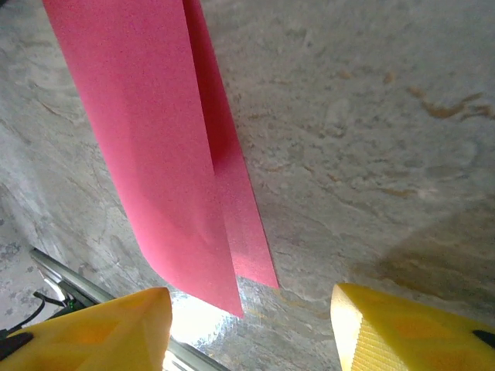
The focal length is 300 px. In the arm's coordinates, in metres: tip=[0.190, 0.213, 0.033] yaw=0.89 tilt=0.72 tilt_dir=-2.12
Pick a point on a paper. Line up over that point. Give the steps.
Paper: pixel (140, 57)
Spot straight below the gripper: (289, 262)
Gap right in the picture ≈ -0.064 m
Gap up in the picture ≈ 0.064 m
Picture right, in the arm's axes = (cos(yaw), sin(yaw)) = (cos(0.89), sin(0.89)) = (0.629, 0.777)
Picture up, in the arm's axes = (-sin(yaw), cos(yaw)) = (-0.777, 0.629)
Move = gap right × picture right + gap up × picture up = -0.064 × (0.629, 0.777) + 0.064 × (-0.777, 0.629) = (-0.090, -0.009) m
New position = tip + move = (0.190, 0.213) + (-0.090, -0.009) = (0.100, 0.204) m
Length of the move = √((-0.090)² + (-0.009)²) = 0.090 m
Lined up to begin with (within 0.02 m)? 0.090 ≥ 0.02, so no
